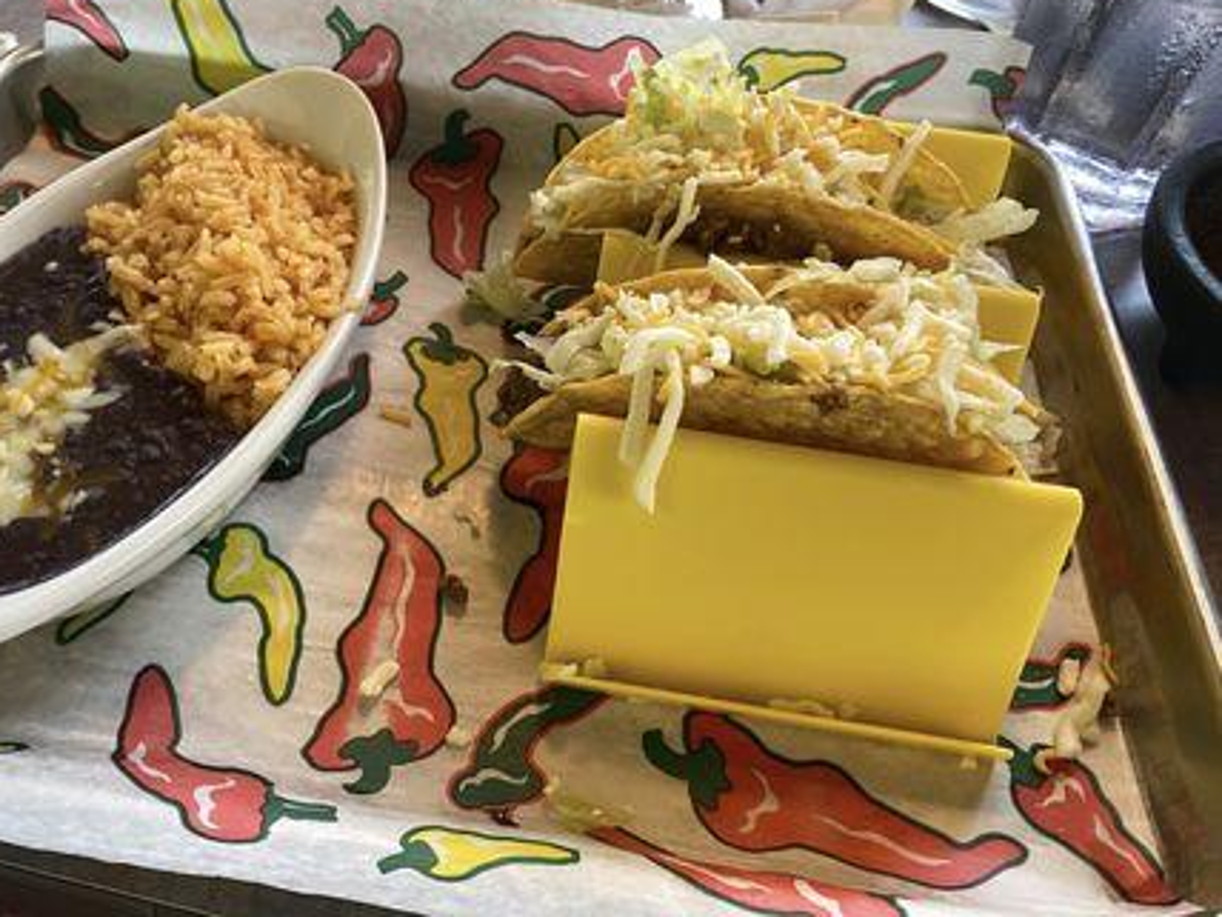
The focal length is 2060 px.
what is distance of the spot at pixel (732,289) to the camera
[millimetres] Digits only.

521

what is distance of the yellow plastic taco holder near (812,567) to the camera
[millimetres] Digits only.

503

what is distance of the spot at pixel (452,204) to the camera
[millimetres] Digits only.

670

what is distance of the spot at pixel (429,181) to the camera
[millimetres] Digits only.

677

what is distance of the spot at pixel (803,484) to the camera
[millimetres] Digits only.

492

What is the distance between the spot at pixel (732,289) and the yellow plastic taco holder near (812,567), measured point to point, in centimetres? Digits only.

7.2

